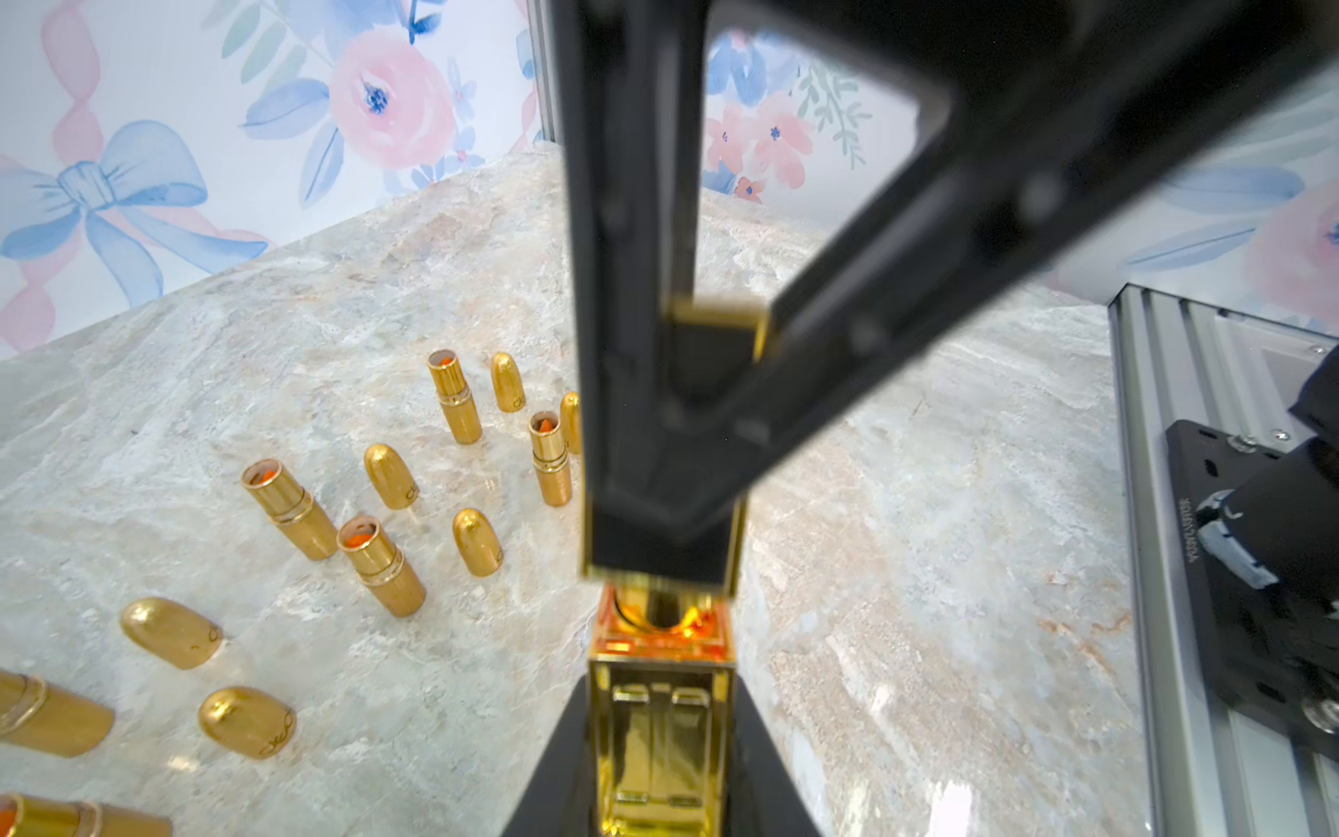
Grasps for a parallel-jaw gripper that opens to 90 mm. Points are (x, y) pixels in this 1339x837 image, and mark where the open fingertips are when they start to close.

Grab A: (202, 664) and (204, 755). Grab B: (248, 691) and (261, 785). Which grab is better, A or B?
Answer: B

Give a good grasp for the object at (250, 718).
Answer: [[213, 821], [308, 653]]

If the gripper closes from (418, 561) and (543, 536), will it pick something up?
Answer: No

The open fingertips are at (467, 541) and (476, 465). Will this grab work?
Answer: No

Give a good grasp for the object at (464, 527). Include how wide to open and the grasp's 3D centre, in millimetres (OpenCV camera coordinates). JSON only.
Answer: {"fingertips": [[477, 598], [490, 513]], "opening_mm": 46, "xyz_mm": [-92, 64, 246]}

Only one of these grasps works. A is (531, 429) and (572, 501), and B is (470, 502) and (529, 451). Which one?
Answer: A

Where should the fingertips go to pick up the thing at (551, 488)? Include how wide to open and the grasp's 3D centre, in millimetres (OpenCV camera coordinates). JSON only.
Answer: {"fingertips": [[516, 472], [588, 455]], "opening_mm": 40, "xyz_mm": [-60, 21, 262]}

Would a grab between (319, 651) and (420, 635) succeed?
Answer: No

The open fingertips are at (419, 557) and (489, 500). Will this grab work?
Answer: No

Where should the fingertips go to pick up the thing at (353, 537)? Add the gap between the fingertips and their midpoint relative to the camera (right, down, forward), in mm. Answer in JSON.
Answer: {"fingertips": [[342, 603], [425, 540]], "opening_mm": 40, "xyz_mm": [-126, 63, 216]}

